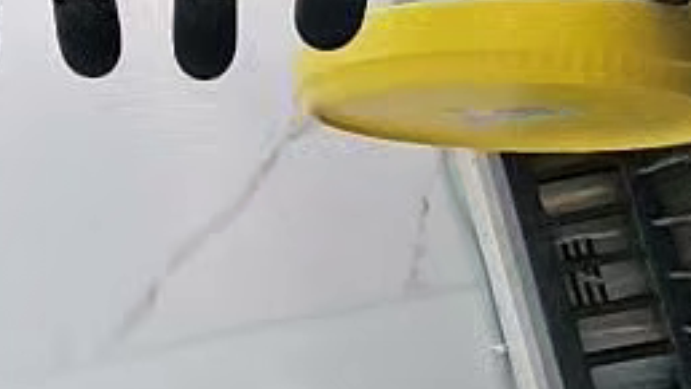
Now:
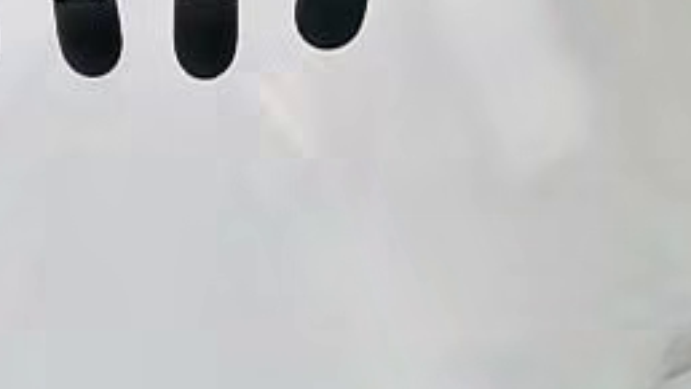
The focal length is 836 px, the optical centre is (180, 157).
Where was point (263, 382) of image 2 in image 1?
[33, 129]
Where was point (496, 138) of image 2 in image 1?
out of view
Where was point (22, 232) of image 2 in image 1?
out of view
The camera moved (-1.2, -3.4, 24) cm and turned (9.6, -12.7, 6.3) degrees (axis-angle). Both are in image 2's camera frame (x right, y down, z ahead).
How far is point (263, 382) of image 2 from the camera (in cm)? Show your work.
Same point in image 1: (33, 129)
Lens distortion: small
Corrected for the turn = (33, 129) rotated by (-9.6, 12.7, -6.3) degrees = (225, 276)
Disparity in y = 276 - 382 = -106 px
Pixels from centre = 276 - 157 = 119 px
Depth = (focal length * move down - pixels from centre * move ahead) / disparity = (836 * (-3.4) - 119 * 24) / (-106) = (-2842.4 - 2856) / (-106) = -5698.4 / (-106) = 53.8 cm
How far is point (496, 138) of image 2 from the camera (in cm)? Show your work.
Same point in image 1: out of view, so can't triangulate
Depth ~ 51.5 cm
